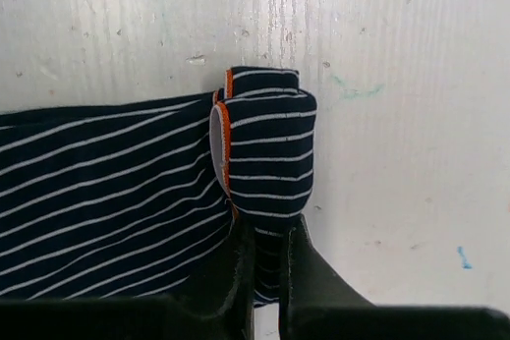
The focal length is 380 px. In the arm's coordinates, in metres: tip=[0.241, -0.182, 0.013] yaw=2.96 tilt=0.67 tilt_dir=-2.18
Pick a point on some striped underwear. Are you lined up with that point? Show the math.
Striped underwear: at (105, 201)
Spot straight below the gripper: (277, 219)
Error right in the picture: about -0.058 m
Error up in the picture: about 0.014 m
Picture right, in the arm's axes = (cos(yaw), sin(yaw)) = (cos(2.96), sin(2.96)) = (-0.984, 0.181)
Picture up, in the arm's axes = (-sin(yaw), cos(yaw)) = (-0.181, -0.984)
Move = error right * picture right + error up * picture up = -0.058 * (-0.984, 0.181) + 0.014 * (-0.181, -0.984) = (0.055, -0.024) m
Target = tip + move = (0.241, -0.182) + (0.055, -0.024) = (0.296, -0.206) m
Distance to move = sqrt(0.055^2 + (-0.024)^2) = 0.060 m
Lined up (within 0.02 m)? 0.060 >= 0.02, so no
